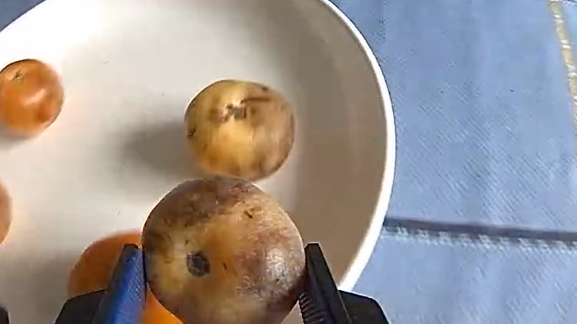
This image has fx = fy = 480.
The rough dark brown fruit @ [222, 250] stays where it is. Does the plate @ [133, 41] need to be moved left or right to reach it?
right
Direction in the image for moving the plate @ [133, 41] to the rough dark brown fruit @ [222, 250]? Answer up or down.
down
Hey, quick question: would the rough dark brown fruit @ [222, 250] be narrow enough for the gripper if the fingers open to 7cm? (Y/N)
Y
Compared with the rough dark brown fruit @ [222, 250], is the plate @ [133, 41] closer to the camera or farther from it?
farther
